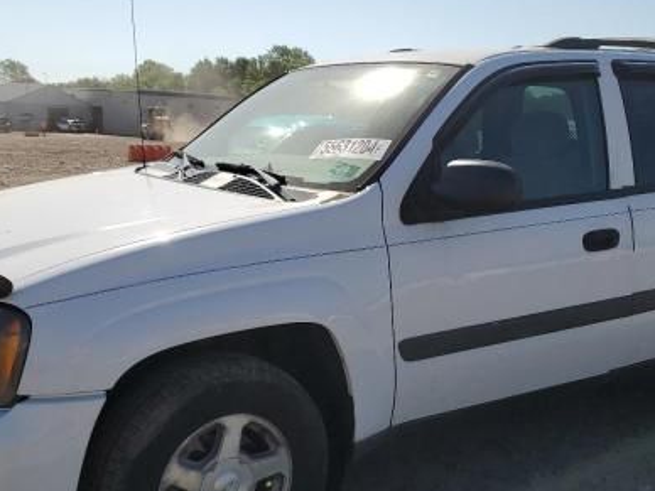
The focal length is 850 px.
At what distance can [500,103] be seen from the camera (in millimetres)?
3358

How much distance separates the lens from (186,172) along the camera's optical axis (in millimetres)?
3534

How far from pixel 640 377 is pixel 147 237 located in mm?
2451

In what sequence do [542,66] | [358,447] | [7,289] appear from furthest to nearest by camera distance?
[542,66] → [358,447] → [7,289]

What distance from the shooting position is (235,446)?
105 inches

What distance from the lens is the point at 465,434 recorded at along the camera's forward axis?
161 inches

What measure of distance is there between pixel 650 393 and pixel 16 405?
3615 mm

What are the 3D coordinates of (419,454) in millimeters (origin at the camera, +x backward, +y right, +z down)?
(-3854, 425, 966)

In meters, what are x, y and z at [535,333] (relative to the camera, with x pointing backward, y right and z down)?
(-3.29, 0.81, 0.34)

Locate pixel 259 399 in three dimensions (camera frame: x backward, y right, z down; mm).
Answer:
(-2640, -215, 483)

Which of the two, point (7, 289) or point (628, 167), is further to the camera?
point (628, 167)

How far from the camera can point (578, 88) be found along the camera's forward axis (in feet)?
11.9

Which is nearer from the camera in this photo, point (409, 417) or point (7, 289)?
point (7, 289)

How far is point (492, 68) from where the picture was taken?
3350 mm

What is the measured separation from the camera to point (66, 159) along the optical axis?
27803mm

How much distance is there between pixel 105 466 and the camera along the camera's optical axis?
2442mm

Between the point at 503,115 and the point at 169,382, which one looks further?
the point at 503,115

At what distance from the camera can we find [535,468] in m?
3.77

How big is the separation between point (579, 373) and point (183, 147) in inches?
81.9

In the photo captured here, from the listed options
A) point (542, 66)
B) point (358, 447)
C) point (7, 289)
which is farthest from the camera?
point (542, 66)

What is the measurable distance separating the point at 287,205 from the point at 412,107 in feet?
2.25

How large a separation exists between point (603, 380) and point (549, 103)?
1217mm

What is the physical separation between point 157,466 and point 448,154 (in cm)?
151
